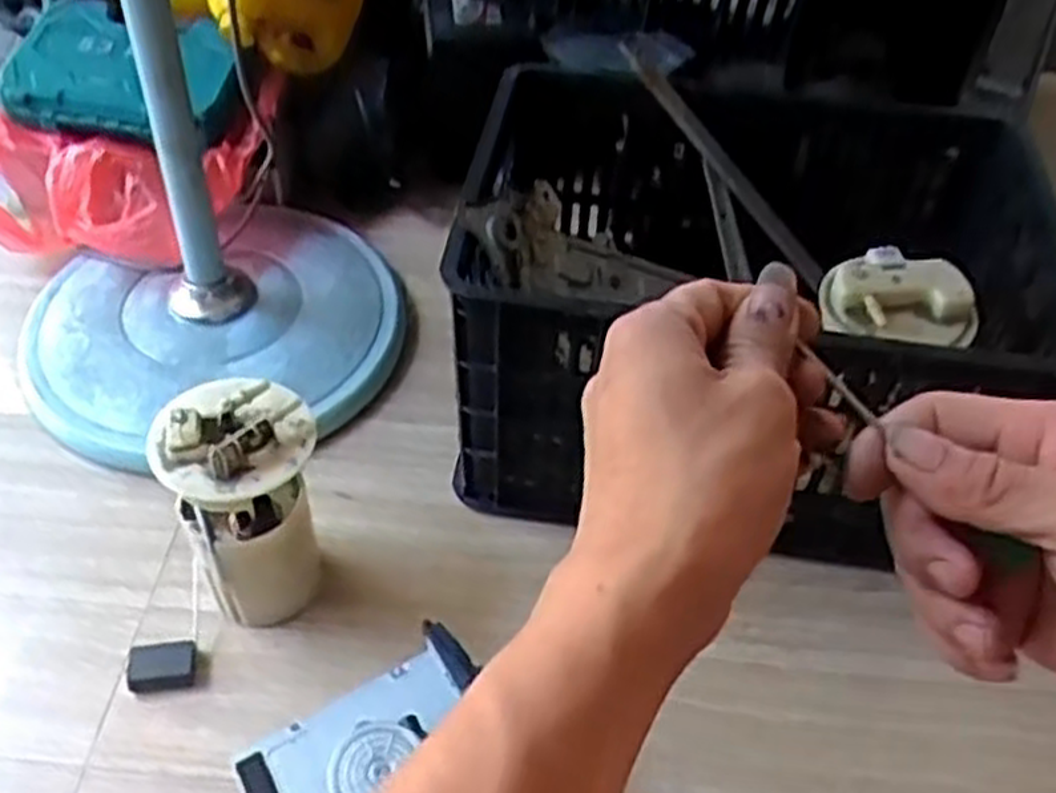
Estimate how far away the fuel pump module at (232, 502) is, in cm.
84.1
